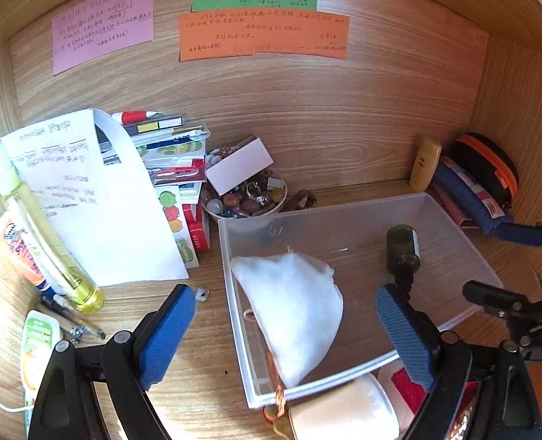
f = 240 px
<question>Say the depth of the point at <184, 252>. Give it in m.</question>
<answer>Estimated at 0.259m.</answer>
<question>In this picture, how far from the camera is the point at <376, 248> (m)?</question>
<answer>Roughly 0.291m.</answer>
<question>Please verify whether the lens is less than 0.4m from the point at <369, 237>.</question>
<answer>yes</answer>
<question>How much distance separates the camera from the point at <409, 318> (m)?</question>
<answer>Its depth is about 0.076m.</answer>
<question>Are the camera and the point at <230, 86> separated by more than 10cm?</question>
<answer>yes</answer>
